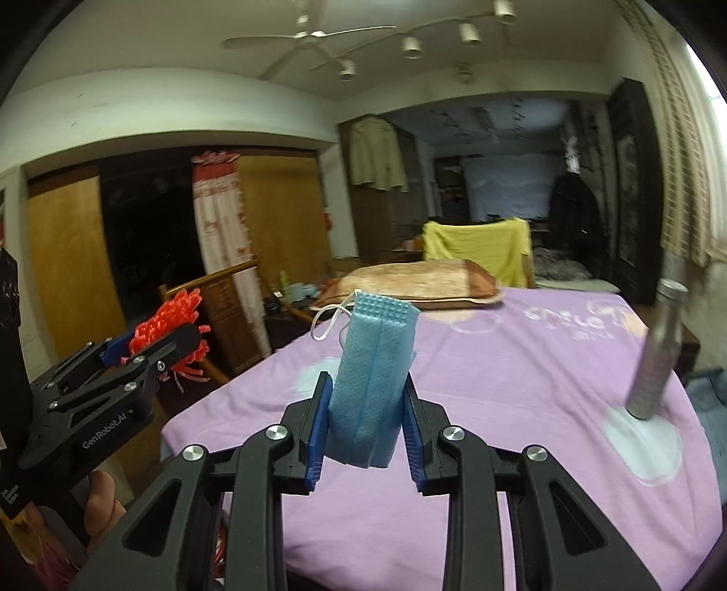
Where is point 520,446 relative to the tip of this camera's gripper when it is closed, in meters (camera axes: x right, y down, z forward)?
(0.206, 0.144, 0.173)

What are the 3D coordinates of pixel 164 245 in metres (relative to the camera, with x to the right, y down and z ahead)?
(-2.371, -0.780, 2.620)

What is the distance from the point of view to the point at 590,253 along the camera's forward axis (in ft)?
6.081

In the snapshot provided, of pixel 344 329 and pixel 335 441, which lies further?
pixel 344 329

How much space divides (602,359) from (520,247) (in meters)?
0.992

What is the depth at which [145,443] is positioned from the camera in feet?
4.024

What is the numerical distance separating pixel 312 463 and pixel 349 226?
2.846 m

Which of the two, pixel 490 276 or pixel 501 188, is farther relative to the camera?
pixel 501 188

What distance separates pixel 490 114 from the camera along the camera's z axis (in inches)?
111.44

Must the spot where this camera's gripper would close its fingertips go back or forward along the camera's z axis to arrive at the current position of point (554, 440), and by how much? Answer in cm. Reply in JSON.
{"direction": "forward", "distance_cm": 16.1}

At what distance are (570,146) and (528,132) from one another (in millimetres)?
981

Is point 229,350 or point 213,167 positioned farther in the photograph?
point 213,167

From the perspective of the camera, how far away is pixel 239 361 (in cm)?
117.6

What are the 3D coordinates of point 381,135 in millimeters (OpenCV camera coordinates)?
(139, -1590, 2185)

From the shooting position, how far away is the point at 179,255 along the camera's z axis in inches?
105.20

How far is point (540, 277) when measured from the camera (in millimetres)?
2147

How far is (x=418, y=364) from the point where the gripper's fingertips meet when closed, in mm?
444

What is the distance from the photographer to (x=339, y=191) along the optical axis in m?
2.656

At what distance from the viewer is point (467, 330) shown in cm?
66.0

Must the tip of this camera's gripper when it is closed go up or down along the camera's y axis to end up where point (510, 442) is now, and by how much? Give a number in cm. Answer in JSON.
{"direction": "down", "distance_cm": 14.1}

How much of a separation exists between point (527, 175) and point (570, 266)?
2.757 meters

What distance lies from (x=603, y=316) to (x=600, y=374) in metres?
0.298

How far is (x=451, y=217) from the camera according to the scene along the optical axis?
5022mm

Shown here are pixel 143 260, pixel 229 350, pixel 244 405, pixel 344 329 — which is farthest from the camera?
pixel 143 260

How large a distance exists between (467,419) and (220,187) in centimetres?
210.1

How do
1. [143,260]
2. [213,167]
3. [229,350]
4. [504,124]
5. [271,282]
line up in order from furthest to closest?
1. [504,124]
2. [143,260]
3. [271,282]
4. [213,167]
5. [229,350]

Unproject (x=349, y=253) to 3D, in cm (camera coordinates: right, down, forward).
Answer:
(-17.1, -59.8, 287.9)
